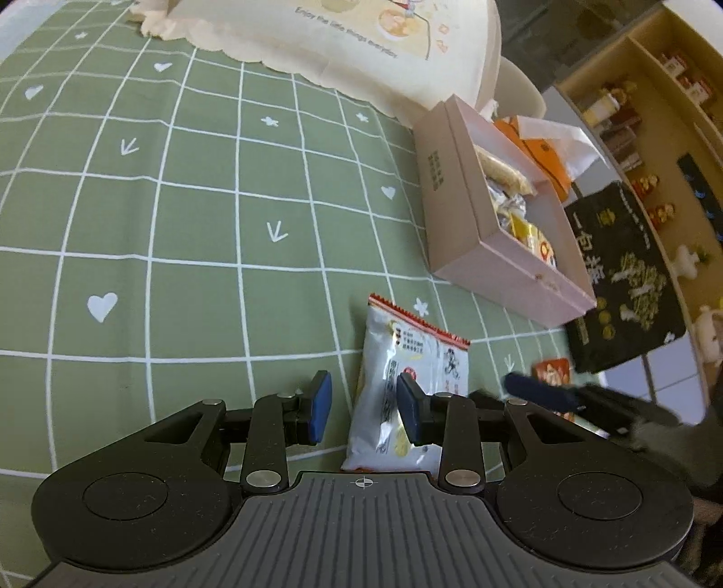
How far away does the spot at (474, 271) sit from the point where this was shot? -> approximately 25.0 centimeters
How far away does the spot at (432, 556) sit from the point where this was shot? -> approximately 4.1 centimeters
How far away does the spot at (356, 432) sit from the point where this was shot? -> approximately 15.3 centimeters
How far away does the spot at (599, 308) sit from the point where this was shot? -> approximately 34.7 centimeters
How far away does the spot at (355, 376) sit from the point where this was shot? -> approximately 18.1 centimeters
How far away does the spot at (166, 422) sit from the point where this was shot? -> approximately 7.6 centimeters
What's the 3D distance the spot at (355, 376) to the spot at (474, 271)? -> approximately 12.9 centimeters
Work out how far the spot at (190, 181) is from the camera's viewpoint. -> approximately 16.8 centimeters
